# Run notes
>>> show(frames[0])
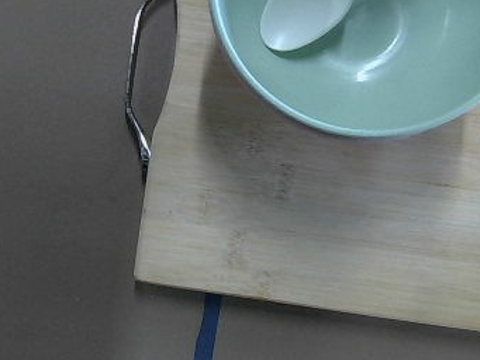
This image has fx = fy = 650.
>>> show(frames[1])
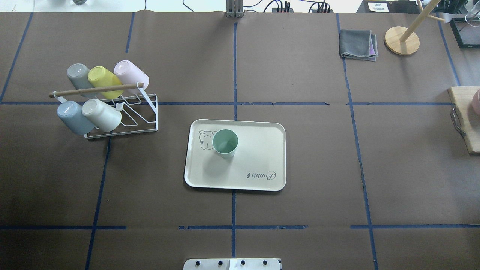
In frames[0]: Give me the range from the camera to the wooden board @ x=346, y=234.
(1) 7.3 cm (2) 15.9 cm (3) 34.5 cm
3
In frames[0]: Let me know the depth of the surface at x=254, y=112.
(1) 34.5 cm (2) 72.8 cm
1
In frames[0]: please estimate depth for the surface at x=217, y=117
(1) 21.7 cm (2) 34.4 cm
2
